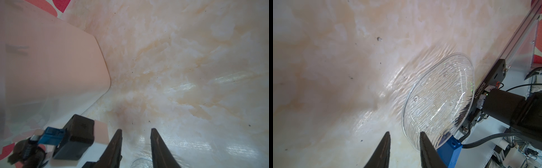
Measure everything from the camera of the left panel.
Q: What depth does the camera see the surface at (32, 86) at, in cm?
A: 13 cm.
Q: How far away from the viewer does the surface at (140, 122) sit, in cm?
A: 20 cm.
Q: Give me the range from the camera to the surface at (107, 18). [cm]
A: 27 cm.
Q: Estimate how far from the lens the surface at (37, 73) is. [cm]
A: 13 cm.
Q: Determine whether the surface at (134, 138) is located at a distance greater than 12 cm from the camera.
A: Yes.
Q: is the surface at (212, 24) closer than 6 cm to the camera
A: No.
